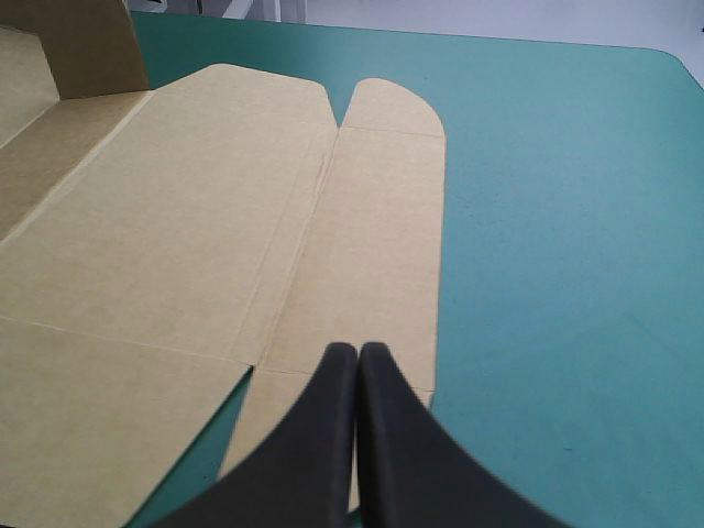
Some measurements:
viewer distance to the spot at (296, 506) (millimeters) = 62
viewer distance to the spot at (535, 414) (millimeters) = 292
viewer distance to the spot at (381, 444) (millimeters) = 79
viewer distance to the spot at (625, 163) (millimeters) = 481
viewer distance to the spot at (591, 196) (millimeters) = 443
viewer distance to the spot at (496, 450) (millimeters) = 276
